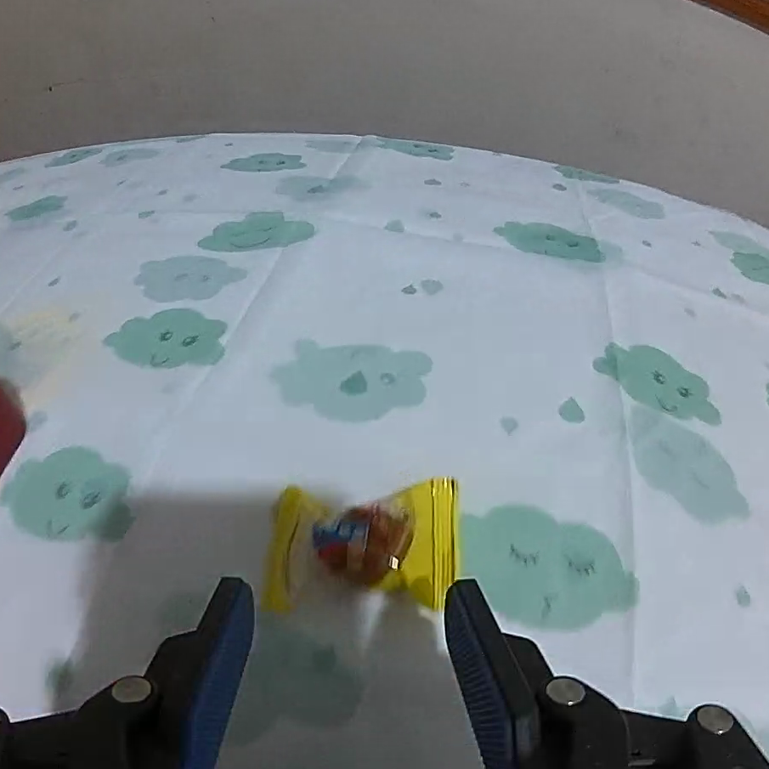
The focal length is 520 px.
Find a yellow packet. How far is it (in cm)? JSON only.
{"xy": [391, 545], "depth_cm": 14.8}
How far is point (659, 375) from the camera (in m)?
0.215
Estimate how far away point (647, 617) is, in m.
0.149
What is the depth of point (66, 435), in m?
0.206
